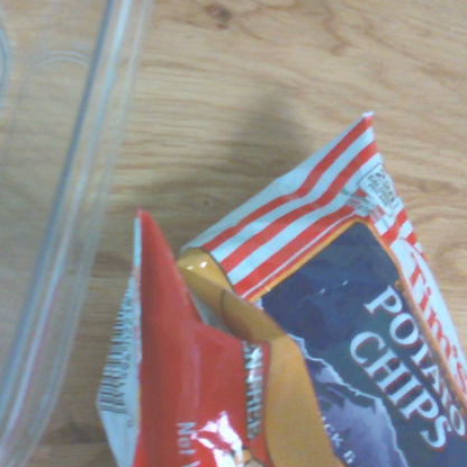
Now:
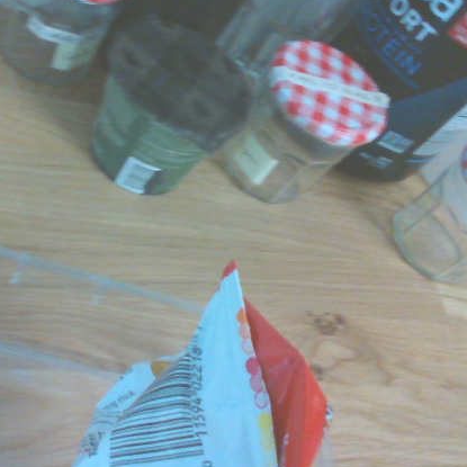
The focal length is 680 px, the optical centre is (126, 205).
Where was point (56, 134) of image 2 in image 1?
out of view
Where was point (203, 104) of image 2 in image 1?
out of view
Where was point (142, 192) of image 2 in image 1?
out of view
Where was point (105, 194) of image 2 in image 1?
out of view
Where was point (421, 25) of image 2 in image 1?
out of view
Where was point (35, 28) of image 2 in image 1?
out of view
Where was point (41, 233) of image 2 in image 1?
out of view
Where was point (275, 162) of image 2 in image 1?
out of view
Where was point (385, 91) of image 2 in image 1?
out of view
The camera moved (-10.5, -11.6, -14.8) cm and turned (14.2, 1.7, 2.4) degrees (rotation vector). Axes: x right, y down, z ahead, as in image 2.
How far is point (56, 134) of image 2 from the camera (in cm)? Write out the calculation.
Same point in image 1: out of view, so can't triangulate
Depth ≈ 40.0 cm
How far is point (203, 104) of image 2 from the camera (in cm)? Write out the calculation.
Same point in image 1: out of view, so can't triangulate
Depth ≈ 35.8 cm
